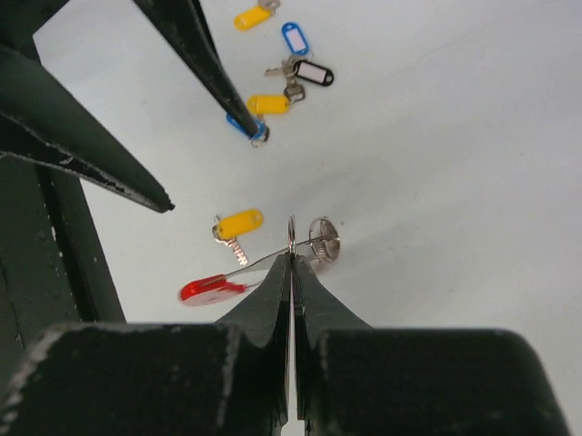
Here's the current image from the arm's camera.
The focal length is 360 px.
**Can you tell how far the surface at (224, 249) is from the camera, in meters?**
Somewhere near 0.377 m.

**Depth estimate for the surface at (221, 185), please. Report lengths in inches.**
Its depth is about 15.3 in.

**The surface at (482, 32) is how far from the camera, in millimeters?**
420 mm.

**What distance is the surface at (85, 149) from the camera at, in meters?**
Somewhere near 0.113 m.

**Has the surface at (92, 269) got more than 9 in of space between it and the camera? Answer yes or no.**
yes

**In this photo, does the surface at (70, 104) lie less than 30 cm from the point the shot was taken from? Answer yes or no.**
yes

